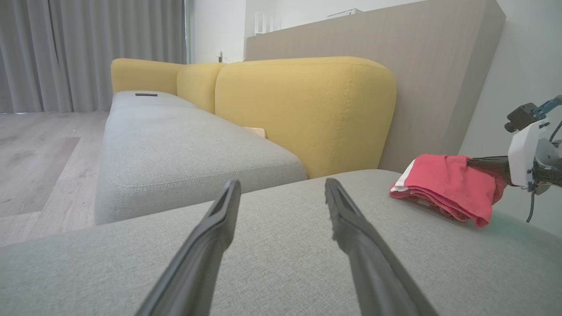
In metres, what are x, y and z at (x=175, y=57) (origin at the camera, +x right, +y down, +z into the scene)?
(-1.566, -1.636, 3.131)

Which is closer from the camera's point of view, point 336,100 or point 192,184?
point 192,184

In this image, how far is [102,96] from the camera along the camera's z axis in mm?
2785

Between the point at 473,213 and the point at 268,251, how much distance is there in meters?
0.316

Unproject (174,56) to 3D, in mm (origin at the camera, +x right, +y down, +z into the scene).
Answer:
(-1577, -1647, 3112)

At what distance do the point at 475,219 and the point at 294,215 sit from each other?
0.921 feet

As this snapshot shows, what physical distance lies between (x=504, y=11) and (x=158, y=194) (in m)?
1.261

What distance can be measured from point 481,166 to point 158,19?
12.482ft

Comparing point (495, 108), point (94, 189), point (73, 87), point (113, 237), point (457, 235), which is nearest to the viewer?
point (113, 237)

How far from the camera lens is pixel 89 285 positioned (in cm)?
17.5

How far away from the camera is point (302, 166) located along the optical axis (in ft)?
2.415

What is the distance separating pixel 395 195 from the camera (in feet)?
1.311

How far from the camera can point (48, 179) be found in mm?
1043

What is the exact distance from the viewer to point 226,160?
22.79 inches

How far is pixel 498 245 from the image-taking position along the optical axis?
29.7cm

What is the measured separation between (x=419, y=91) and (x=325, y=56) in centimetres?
51.1

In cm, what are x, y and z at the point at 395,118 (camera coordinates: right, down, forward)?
(43.9, -19.0, 81.9)

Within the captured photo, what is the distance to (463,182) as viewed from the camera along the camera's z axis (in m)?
0.351

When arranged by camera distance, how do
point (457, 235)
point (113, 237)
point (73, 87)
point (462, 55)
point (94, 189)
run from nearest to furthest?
point (113, 237)
point (457, 235)
point (462, 55)
point (94, 189)
point (73, 87)

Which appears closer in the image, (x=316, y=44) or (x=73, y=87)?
(x=316, y=44)

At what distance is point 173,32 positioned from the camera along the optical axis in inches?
118.03

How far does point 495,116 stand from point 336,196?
3.471 feet

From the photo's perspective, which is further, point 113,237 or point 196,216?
point 196,216
